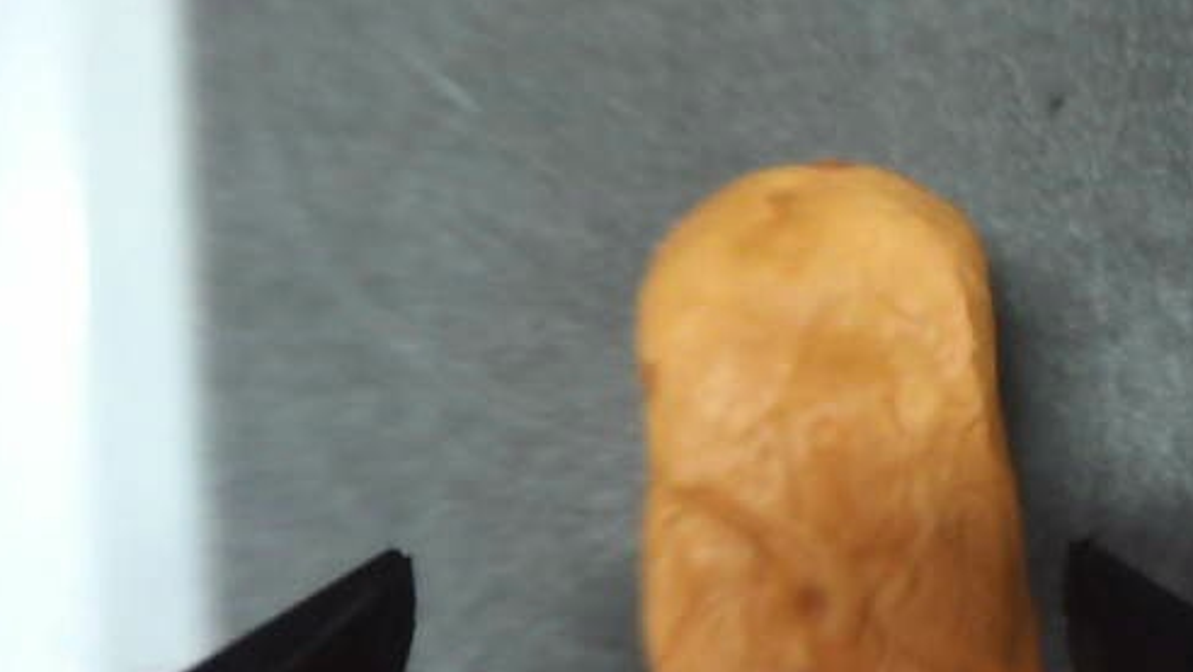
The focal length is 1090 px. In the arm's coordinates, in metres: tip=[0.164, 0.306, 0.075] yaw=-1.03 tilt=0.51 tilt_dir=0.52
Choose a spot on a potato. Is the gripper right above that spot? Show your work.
Potato: pixel (830, 508)
Spot straight below the gripper: (747, 582)
Offset right in the picture: about 0.010 m
Offset up in the picture: about 0.008 m
Picture right, in the arm's axes = (cos(yaw), sin(yaw)) = (cos(-1.03), sin(-1.03)) = (0.515, -0.857)
Picture up, in the arm's axes = (-sin(yaw), cos(yaw)) = (0.857, 0.515)
Move = offset right * picture right + offset up * picture up = 0.010 * (0.515, -0.857) + 0.008 * (0.857, 0.515) = (0.012, -0.004) m
Goal = tip + move = (0.164, 0.306) + (0.012, -0.004) = (0.176, 0.302) m
Length of the move = sqrt(0.012^2 + (-0.004)^2) = 0.013 m
Lined up (within 0.02 m)? 0.013 < 0.02, so yes
